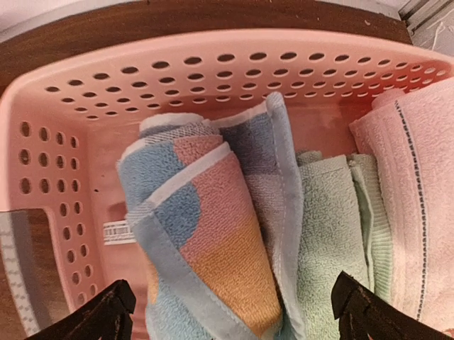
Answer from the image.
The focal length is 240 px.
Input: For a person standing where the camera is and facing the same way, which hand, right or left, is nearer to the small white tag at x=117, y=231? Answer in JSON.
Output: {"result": "left"}
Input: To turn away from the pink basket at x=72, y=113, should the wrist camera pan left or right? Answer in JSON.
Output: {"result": "right"}
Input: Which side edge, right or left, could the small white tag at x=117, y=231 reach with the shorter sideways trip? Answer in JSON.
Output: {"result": "left"}
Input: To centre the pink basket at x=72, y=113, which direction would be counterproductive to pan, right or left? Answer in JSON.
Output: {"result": "right"}
